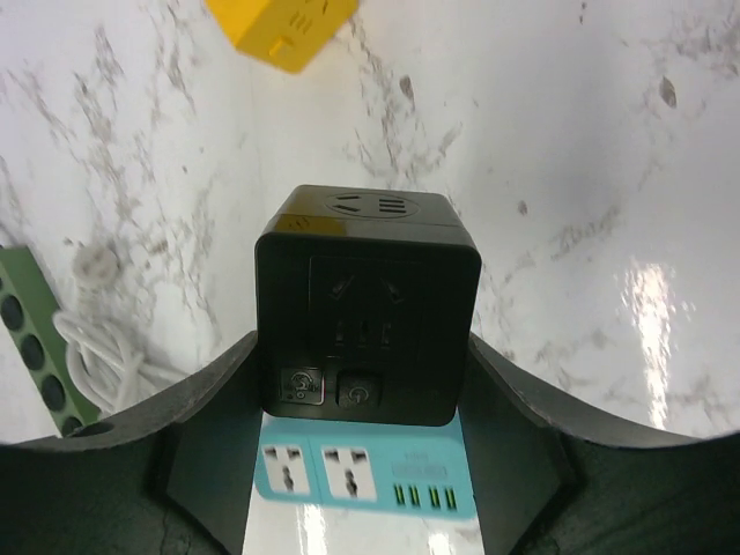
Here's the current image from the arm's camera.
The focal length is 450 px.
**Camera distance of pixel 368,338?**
approx. 12.4 centimetres

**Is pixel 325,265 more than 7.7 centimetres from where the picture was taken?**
yes

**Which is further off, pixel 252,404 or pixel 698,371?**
pixel 698,371

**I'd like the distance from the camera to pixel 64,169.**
approx. 41.3 centimetres

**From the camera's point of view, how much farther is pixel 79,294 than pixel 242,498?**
approx. 27.8 centimetres

